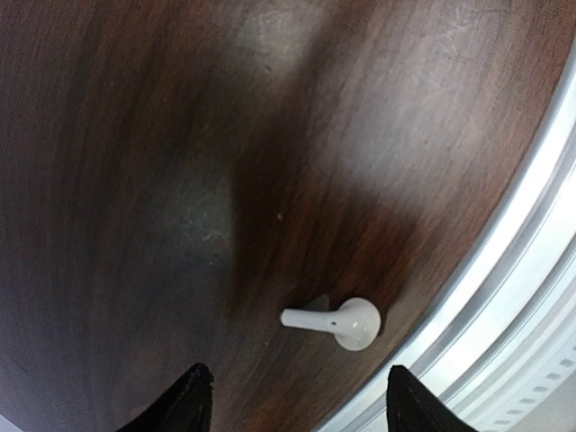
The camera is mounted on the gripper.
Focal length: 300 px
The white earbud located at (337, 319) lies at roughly 10 cm from the camera.
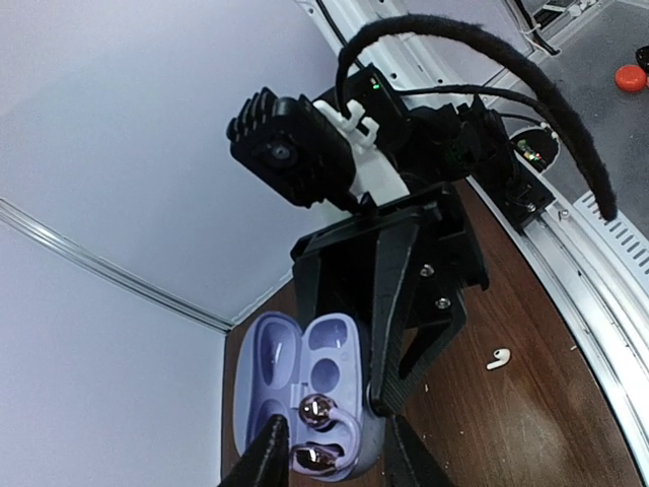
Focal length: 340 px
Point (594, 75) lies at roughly 38 cm from the camera.
